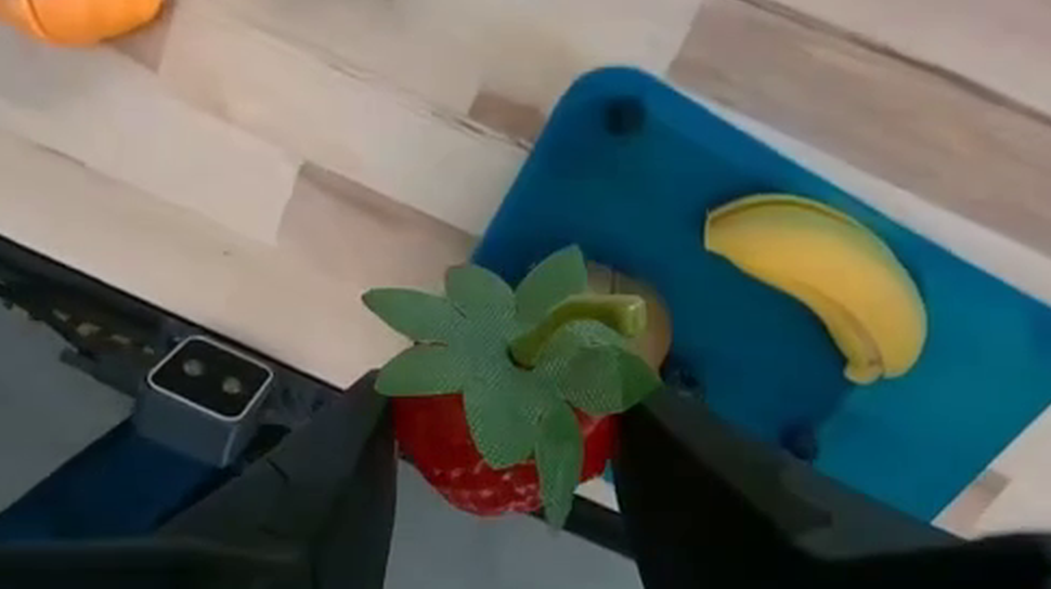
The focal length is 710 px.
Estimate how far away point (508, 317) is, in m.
0.098
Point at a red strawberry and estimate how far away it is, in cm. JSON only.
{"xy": [495, 455], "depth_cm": 9.0}
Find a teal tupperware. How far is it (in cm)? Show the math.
Location: (757, 397)
Endpoints: (530, 158), (1017, 437)
Apparent span = √((1017 - 530)² + (437 - 158)²) = 561 px
Real span ≈ 23.8 cm
Distance from the camera = focal length × real span / apparent span = 710 × 23.8 / 561 = 30.1 cm
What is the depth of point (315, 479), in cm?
7.0
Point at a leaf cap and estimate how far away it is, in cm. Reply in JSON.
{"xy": [523, 356], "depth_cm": 9.4}
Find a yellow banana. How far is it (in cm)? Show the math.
Location: (824, 282)
Endpoints: (742, 197), (918, 358)
Apparent span = √((918 - 742)² + (358 - 197)²) = 239 px
Real span ≈ 8.9 cm
Distance from the camera = focal length × real span / apparent span = 710 × 8.9 / 239 = 26.4 cm
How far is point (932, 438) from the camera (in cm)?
29.3
